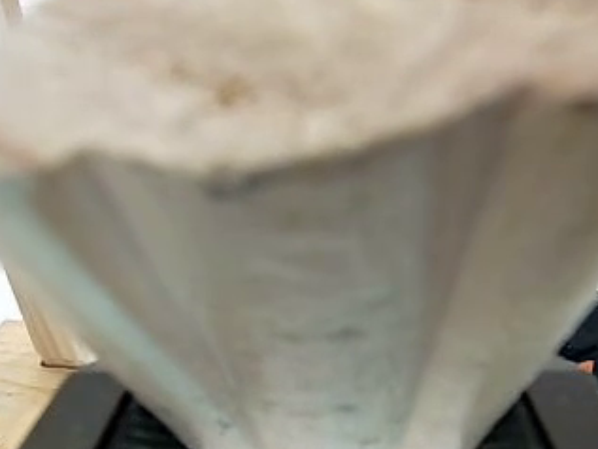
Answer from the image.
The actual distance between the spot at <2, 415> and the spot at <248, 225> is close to 11 in.
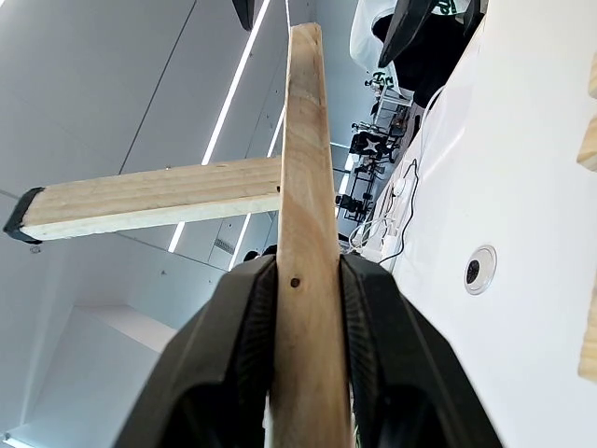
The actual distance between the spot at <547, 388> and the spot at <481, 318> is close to 4 in.
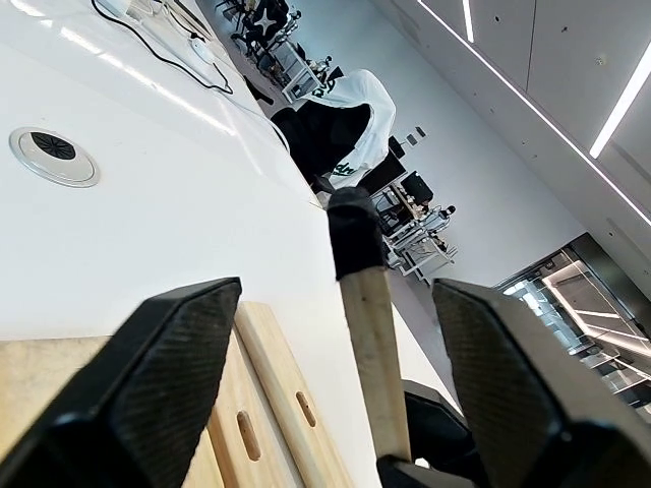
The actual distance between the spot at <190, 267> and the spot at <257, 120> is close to 25 in.
